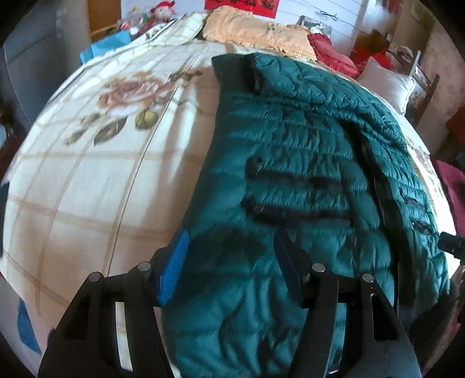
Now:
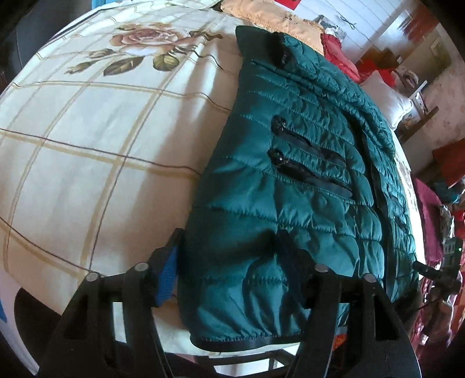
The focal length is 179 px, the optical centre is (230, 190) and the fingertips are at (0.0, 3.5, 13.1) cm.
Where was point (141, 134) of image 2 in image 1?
[129, 203]
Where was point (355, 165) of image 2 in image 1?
[353, 184]
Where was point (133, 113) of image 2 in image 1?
[121, 182]
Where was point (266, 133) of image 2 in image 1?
[239, 183]
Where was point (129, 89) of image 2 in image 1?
[116, 157]
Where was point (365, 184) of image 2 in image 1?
[367, 203]
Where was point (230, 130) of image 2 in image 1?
[198, 192]
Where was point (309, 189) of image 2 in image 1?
[291, 233]
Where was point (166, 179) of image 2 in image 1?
[152, 244]
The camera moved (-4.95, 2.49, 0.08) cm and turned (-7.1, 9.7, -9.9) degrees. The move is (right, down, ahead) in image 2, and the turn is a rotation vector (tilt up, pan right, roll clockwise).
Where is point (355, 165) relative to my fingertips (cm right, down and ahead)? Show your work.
In image 1: (353, 184)
Lens distortion: too large to triangulate
Estimated depth ≈ 18.7 cm
Right of the camera ≈ 16.1 cm
Down from the camera ≈ -3.2 cm
From the fingertips = (right, down, depth) − fingertips = (16.1, -3.2, 18.7) − (0.0, 3.5, 13.1) = (16.1, -6.7, 5.6) cm
Between the fingers? no
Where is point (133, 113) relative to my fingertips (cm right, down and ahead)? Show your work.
In image 1: (121, 182)
Lens distortion: noticeable, but triangulation still works here
Without the rotation = (121, 182) rotated by (7.1, -9.7, 9.9) degrees = (77, 132)
Parallax in x = 77 − 133 = -56 px
Pixels from centre = 77 − 230 = -153 px
Depth = (focal length × move right − pixels from centre × move ahead) ÷ parallax = (179 × (-4.95) − (-153) × 0.08) ÷ (-56) = (-886.05 − (-12.24)) ÷ (-56) = -873.81 ÷ (-56) = 15.6 cm
Right of the camera ≈ -10.1 cm
Down from the camera ≈ -8.1 cm
From the fingertips = (right, down, depth) − fingertips = (-10.1, -8.1, 15.6) − (0.0, 3.5, 13.1) = (-10.1, -11.6, 2.5) cm
Between the fingers? no
